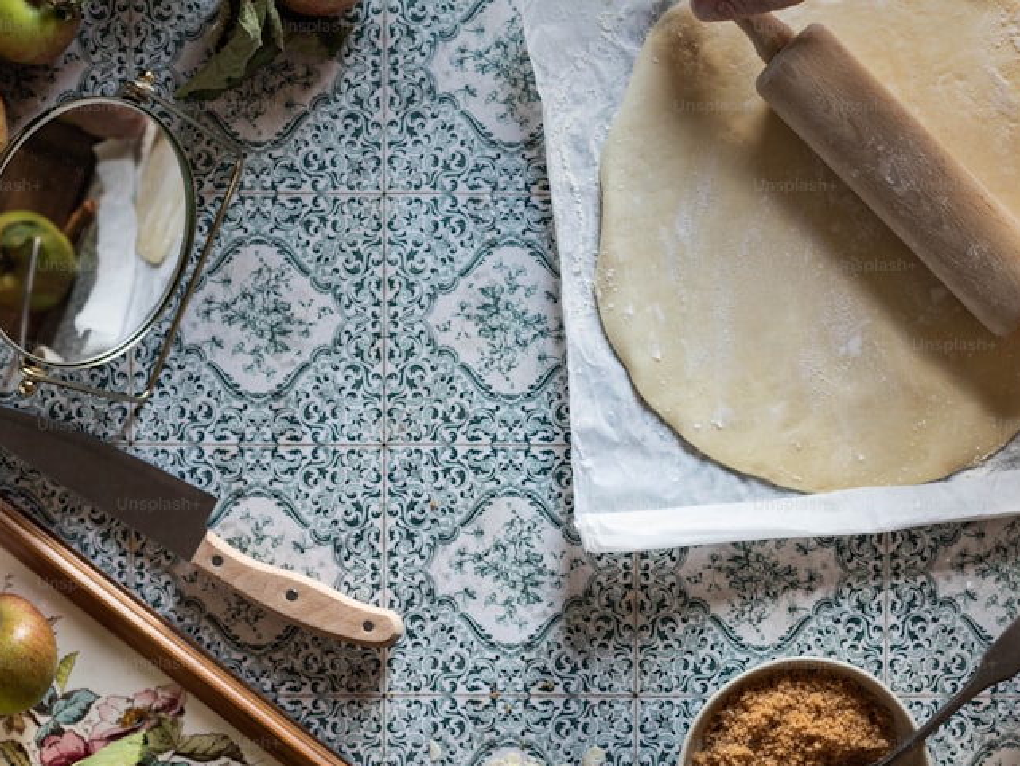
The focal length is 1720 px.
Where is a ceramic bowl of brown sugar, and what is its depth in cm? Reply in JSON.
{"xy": [785, 755], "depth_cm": 94.9}
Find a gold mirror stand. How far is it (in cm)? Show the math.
Location: (239, 161)
Edge pixels: (96, 394), (207, 123)
Size in pixels = sqrt((207 - 96)**2 + (394 - 123)**2) = 293 px
Real size ~ 16.8 cm
Depth = focal length * real size / size in pixels = 1720 * 16.8 / 293 = 98.6 cm
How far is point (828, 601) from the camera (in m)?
0.997
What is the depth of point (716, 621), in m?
0.996
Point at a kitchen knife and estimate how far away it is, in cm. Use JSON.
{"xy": [174, 519], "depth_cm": 98.0}
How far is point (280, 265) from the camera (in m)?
1.003
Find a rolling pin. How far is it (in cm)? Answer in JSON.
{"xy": [915, 183], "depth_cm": 94.2}
